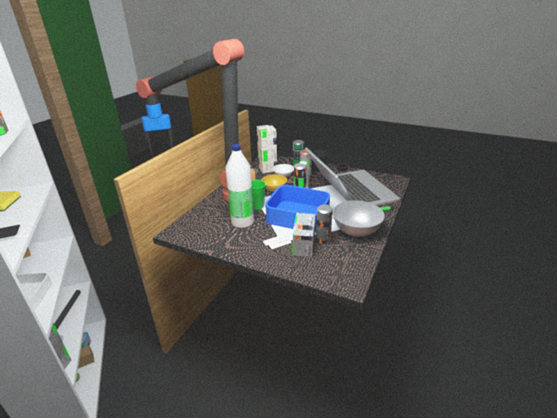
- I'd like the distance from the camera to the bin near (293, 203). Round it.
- 1.5 m.
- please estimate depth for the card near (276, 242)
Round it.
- 1.3 m.
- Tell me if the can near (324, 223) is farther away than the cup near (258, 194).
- Nope.
